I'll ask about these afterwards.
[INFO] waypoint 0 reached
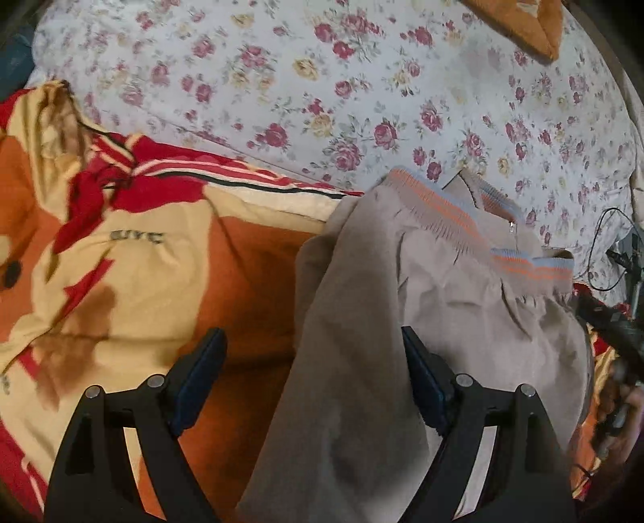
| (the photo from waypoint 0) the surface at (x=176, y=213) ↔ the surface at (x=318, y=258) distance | 13 centimeters |
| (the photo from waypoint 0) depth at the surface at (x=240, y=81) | 19 centimeters |
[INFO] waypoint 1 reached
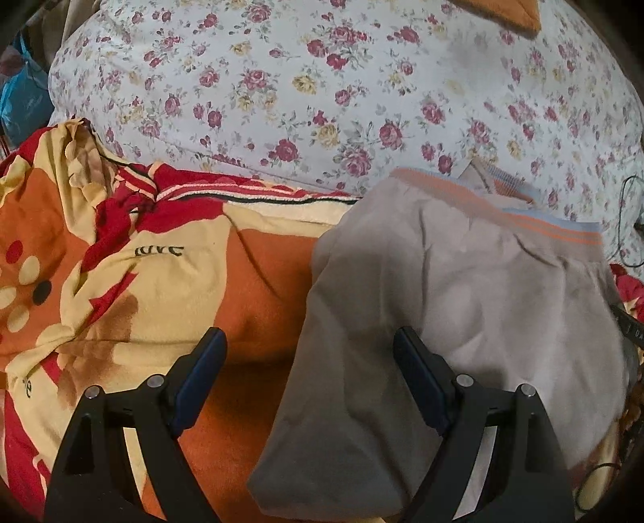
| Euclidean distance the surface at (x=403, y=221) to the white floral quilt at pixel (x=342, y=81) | 17 centimeters |
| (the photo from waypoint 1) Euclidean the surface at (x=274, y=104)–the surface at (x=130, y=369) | 27 centimeters |
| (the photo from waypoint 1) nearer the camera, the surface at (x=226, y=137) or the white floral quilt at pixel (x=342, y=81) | the white floral quilt at pixel (x=342, y=81) |
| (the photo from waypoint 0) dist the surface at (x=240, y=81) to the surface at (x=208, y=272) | 19 centimeters |
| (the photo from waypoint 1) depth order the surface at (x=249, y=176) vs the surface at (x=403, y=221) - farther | the surface at (x=249, y=176) |
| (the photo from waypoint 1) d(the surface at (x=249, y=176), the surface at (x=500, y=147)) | 30 centimeters |
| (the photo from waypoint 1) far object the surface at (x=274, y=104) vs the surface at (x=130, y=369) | the surface at (x=274, y=104) |
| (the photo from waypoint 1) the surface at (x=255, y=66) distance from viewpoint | 21 centimeters |
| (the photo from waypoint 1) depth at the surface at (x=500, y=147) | 20 centimeters |
